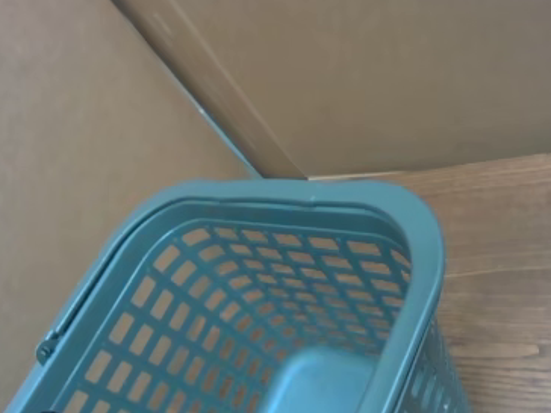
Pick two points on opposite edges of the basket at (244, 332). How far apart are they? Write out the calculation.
Actual size ≈ 31.1 cm
Edge pixels: (37, 356), (449, 359)
Apparent size = √((449 - 37)² + (359 - 356)²) = 412 px
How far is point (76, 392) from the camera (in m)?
0.401
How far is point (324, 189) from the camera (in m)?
0.325
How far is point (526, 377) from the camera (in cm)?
46.9
